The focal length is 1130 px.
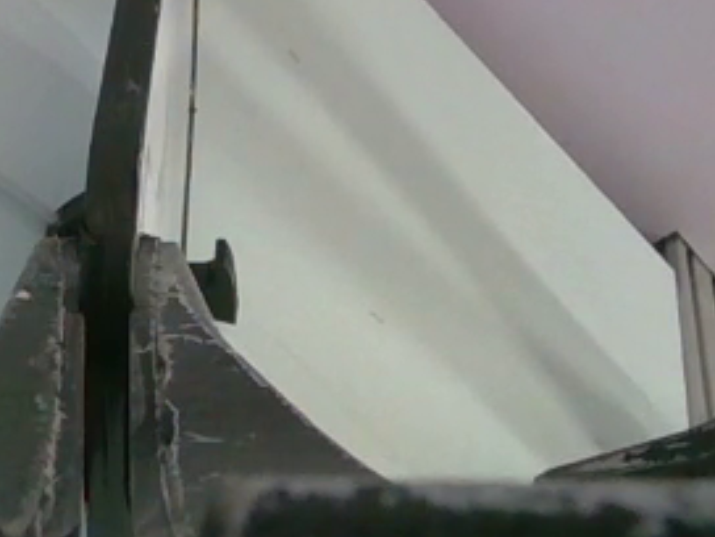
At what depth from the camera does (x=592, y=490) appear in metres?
0.038

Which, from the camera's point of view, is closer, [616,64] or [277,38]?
[277,38]

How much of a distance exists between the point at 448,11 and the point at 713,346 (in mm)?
301

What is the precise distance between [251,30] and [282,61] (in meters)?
0.024

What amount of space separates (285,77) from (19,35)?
0.187m

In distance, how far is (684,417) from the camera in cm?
75.6

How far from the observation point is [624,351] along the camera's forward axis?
0.741 metres

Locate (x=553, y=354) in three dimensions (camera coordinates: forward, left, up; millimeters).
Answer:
(659, -102, -44)

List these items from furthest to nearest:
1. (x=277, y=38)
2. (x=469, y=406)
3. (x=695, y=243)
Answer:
(x=695, y=243) → (x=277, y=38) → (x=469, y=406)

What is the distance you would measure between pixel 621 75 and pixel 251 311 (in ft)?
1.659

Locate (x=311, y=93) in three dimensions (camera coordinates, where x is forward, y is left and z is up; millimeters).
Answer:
(607, 25, 94)

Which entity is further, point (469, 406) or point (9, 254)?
point (469, 406)

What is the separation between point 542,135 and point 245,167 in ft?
1.310

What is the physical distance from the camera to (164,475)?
0.079 meters

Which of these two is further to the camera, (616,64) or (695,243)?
(695,243)

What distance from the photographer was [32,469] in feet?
0.250

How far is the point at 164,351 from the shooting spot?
103 mm

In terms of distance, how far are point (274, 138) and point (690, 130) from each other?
445 mm

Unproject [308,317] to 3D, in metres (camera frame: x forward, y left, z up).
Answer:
(0.488, 0.022, -0.020)

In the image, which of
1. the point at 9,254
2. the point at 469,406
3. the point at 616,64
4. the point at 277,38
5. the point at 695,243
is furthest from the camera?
the point at 695,243

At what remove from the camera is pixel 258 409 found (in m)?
0.091

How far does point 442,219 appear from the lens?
0.644 meters

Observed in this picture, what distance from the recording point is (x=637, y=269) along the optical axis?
2.799 feet
